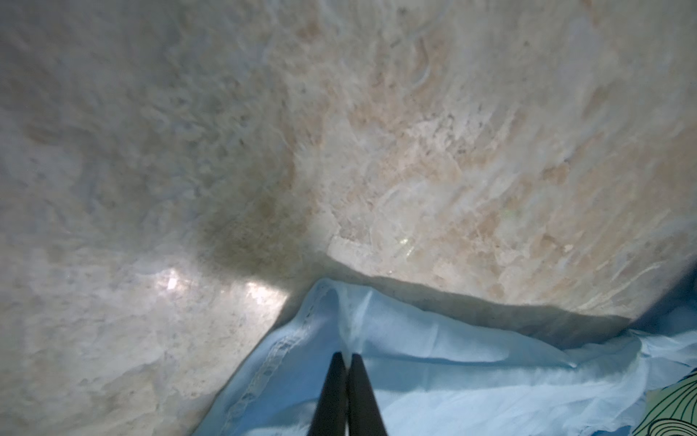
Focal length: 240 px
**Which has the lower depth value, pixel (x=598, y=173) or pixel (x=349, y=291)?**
It looks like pixel (x=349, y=291) is nearer.

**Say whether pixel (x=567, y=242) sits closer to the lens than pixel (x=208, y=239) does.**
no

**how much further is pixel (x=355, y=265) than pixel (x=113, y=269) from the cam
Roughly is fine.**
Something like 28 mm.

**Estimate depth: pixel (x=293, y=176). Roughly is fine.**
Looks like 73 mm.

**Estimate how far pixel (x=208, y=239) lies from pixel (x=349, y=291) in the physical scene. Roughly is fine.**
Around 55 mm.

